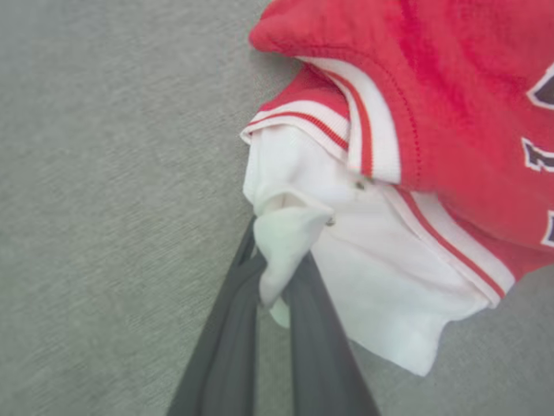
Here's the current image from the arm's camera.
camera range to the spot at x=78, y=225 (inches) ... 5.8
camera range to the spot at x=543, y=327 (inches) ... 5.5
camera range to the spot at x=34, y=296 (inches) ... 5.5
camera range to the spot at x=252, y=67 (inches) ... 6.5
camera range to the spot at x=155, y=71 (inches) ... 6.6
camera range to the spot at x=111, y=195 (inches) ... 5.9
the spot at x=59, y=19 distance to camera (inches) ... 7.3
